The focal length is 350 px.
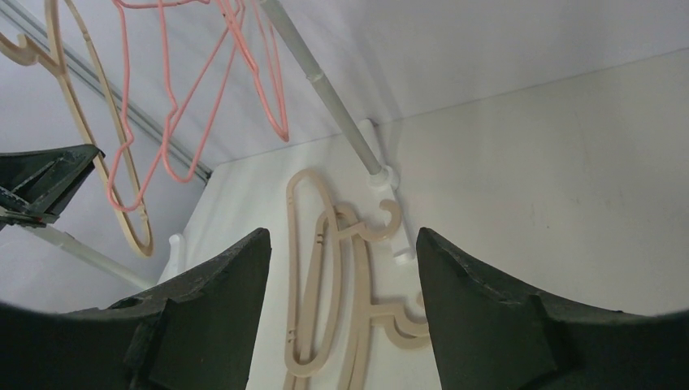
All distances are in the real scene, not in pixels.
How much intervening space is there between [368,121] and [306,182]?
19.0cm

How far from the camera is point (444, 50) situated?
2.009 feet

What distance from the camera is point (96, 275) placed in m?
0.788

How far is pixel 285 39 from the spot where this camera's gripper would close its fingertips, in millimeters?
370

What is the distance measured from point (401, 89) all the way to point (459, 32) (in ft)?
0.501

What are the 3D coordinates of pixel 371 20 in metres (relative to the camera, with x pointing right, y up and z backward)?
(0.041, 0.297, -0.594)

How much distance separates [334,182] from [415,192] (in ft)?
0.620

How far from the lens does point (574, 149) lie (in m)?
0.522

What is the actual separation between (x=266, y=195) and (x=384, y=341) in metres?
0.459

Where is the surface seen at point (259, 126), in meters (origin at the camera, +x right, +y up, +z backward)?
(-0.216, 0.170, -0.862)

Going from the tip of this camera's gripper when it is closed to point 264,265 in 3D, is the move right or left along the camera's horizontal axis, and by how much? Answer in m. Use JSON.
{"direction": "left", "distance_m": 0.030}

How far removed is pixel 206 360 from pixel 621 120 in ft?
2.077

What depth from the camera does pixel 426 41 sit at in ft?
1.984

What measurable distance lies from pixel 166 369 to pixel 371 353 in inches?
18.35

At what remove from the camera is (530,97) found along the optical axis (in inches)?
24.39

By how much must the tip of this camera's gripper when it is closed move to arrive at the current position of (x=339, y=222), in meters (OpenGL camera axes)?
(-0.014, -0.034, -0.509)

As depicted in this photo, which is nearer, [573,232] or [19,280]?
[573,232]

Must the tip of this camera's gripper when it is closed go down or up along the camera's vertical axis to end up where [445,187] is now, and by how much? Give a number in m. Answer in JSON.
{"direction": "up", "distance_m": 0.030}

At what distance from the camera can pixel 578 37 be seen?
1.800 feet

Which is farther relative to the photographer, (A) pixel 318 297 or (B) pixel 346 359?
(A) pixel 318 297

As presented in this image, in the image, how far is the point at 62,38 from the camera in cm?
74.9

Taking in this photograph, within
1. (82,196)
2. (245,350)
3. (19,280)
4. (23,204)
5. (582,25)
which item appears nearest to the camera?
(245,350)

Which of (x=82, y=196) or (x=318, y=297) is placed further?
(x=82, y=196)

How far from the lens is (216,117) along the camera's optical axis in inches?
34.08

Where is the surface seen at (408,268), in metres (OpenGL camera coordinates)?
(0.093, -0.112, -0.535)

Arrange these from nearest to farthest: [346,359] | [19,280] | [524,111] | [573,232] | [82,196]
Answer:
[573,232]
[346,359]
[524,111]
[19,280]
[82,196]

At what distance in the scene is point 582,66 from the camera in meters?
0.583
